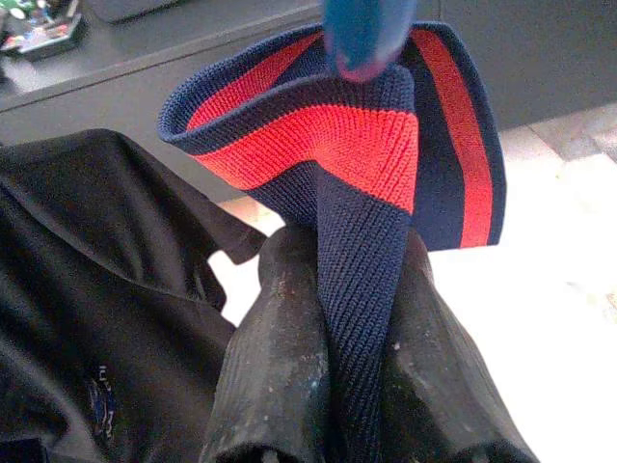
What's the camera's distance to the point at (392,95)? 6.2 cm
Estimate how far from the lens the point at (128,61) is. 54.0 cm
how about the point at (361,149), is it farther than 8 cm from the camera no
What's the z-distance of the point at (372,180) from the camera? 6.1 cm
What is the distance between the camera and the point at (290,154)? 7.4 cm
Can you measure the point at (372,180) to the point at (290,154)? 2.0 cm
